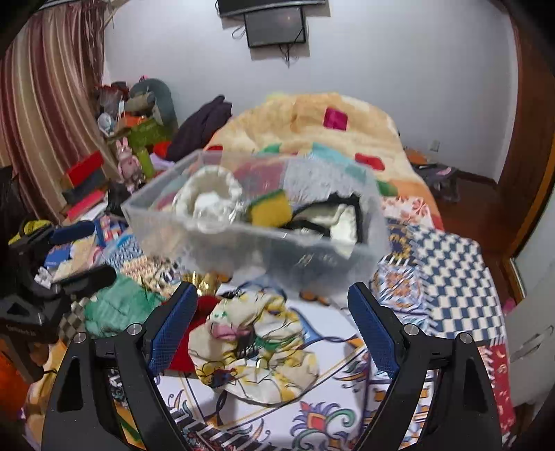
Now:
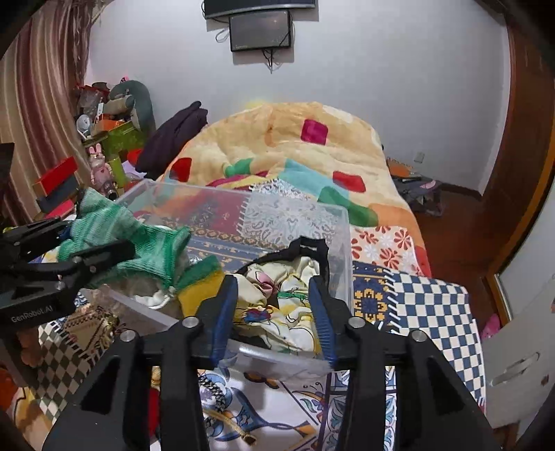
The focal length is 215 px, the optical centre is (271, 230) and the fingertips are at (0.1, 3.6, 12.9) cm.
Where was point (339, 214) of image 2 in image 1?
[364, 179]
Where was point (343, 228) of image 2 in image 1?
[369, 188]
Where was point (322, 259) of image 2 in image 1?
[356, 204]
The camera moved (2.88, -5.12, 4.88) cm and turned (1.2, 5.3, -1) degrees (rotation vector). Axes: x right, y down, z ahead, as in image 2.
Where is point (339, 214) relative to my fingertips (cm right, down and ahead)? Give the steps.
Match in image 1: (364, 179)
Lens distortion: too large to triangulate
Depth: about 21.2 cm
Right of the camera: about 6.9 cm
Down from the camera: about -1.7 cm
Offset = (right, down, depth) - fingertips = (6.9, -1.7, 21.2) - (0.1, 3.6, 12.9) = (6.8, -5.3, 8.3) cm
Would closing now pinch that exact spot? no
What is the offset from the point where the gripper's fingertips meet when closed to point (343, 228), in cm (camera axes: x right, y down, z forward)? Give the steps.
Match in image 1: (369, 188)
Lens distortion: too large to triangulate
Depth: about 18.9 cm
Right of the camera: about 6.6 cm
Down from the camera: about -0.2 cm
Offset = (right, down, depth) - fingertips = (6.6, -0.2, 18.9) - (0.1, 3.6, 12.9) = (6.5, -3.8, 6.0) cm
Would closing now pinch that exact spot? no
